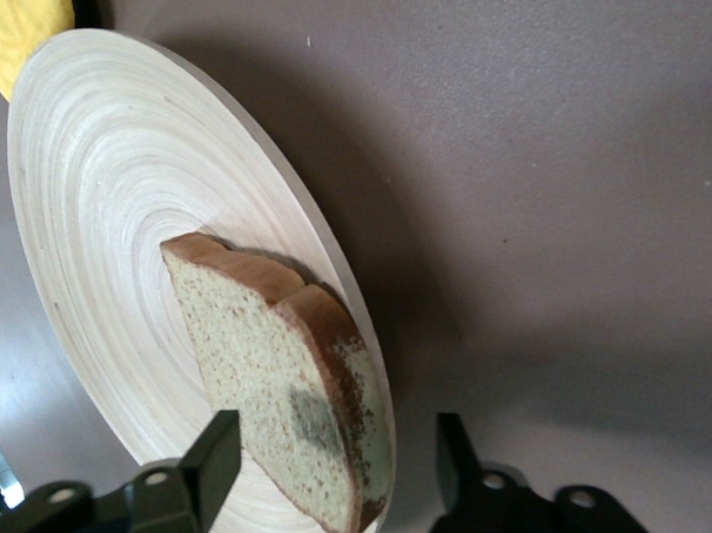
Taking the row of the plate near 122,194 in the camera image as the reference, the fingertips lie below it.
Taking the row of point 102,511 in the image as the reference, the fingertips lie above it.
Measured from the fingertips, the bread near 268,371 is 0.036 m away.
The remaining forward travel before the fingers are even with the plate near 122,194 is 0.092 m.
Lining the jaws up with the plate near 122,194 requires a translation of 0.122 m left and 0.089 m up.
